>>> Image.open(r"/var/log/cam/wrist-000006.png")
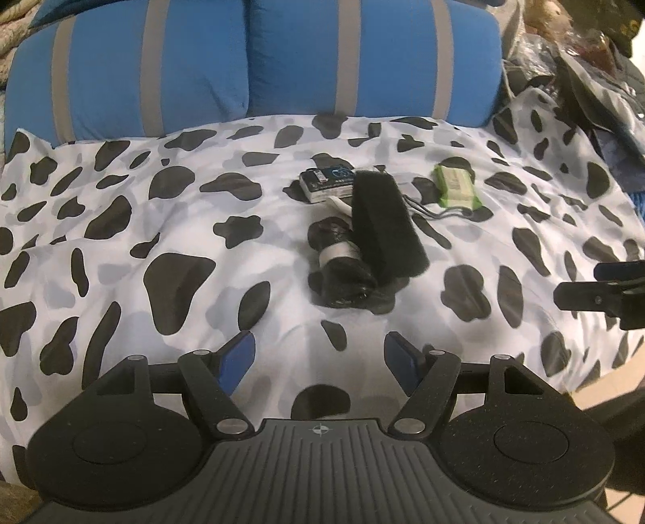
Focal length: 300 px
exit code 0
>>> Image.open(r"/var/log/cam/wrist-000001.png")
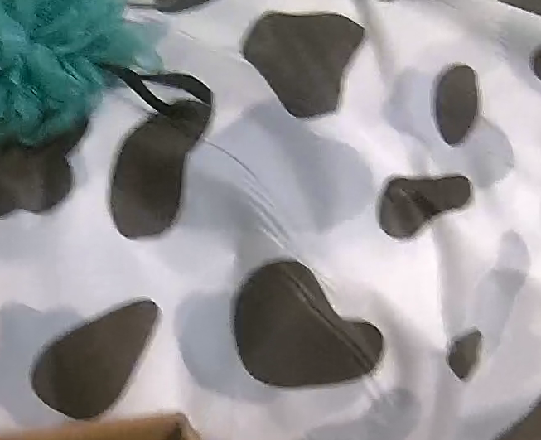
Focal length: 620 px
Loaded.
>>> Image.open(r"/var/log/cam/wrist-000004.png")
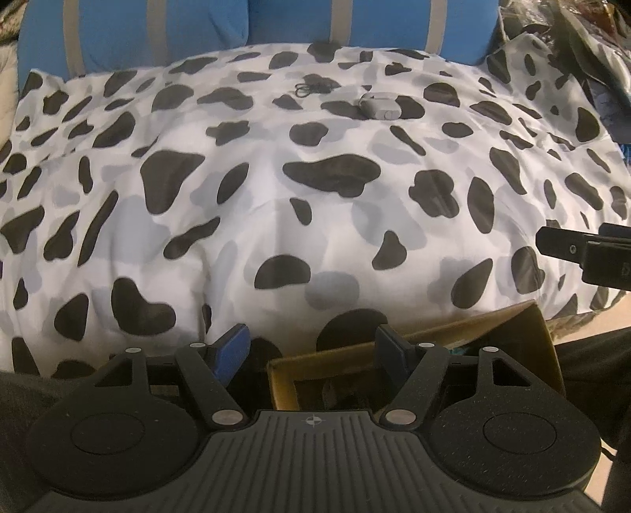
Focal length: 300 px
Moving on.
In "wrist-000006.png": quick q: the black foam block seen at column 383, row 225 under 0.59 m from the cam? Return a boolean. True
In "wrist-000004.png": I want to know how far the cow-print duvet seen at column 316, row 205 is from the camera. Around 0.279 m.
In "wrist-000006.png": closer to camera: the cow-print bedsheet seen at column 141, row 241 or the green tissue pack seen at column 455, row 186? The cow-print bedsheet.
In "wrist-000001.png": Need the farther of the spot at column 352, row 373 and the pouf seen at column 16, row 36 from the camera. The spot at column 352, row 373.
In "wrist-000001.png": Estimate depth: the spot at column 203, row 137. Around 0.307 m.
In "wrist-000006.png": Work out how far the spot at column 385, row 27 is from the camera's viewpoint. Around 0.447 m.
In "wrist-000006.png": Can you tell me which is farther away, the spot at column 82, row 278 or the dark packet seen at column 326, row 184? The dark packet seen at column 326, row 184.
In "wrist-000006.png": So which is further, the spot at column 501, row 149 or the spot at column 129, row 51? The spot at column 501, row 149.
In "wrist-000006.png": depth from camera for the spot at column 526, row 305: Around 0.291 m.
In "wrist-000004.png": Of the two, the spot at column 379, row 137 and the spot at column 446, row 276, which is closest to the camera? The spot at column 446, row 276.
